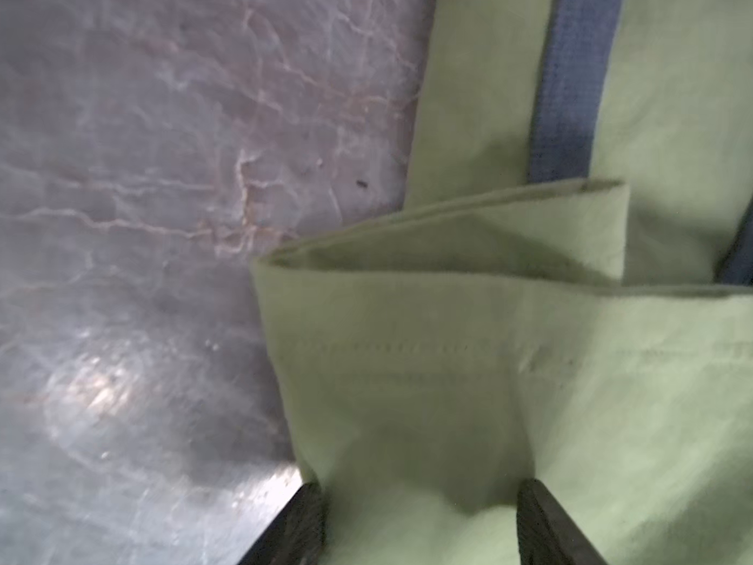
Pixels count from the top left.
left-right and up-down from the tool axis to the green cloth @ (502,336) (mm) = 20 to the right and 42 up
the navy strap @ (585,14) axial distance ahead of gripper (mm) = 42
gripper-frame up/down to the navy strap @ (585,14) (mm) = 107 up
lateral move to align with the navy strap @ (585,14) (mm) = 39 to the right
